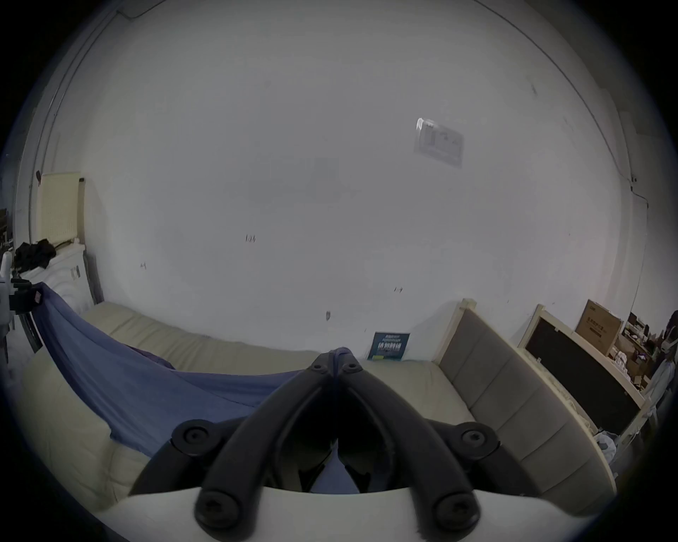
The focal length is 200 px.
1. distance from camera to point (440,265), in centimeters? Tell me briefly.
It's about 77.9 centimeters away.
2. Work out how far point (210,135) is from the camera's viewpoint. Answer in centimeters. Tell me briefly.
56.0 centimeters.
3. Tell me the distance from the viewpoint to point (212,244). Answer in centimeters. Tell me briefly.
70.0 centimeters from the camera.
4. Check: point (285,201) nearer than 150 centimeters to camera? (yes/no)
Yes
5. Checking: how far is point (208,290) from my camera right now, in centimeters? Tell me briefly.
Looks like 75.8 centimeters.
